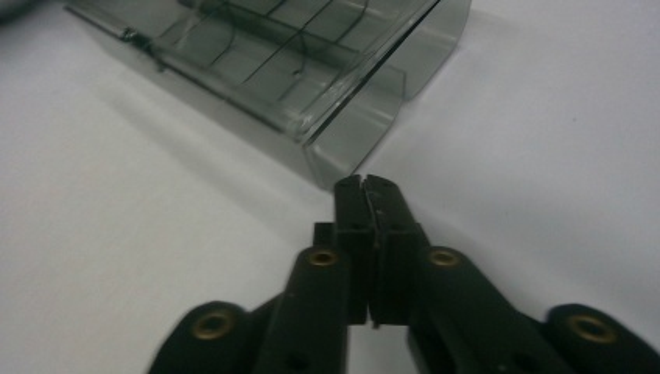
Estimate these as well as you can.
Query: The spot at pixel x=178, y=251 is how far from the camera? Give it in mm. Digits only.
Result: 150
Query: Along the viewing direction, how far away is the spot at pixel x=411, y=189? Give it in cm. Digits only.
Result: 14.5
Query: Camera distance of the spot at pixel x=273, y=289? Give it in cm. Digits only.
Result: 13.3
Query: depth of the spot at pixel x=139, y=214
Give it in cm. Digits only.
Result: 16.3
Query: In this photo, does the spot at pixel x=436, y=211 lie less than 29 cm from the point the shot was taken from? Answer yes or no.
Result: Yes
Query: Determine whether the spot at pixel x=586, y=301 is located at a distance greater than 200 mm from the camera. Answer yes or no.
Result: No
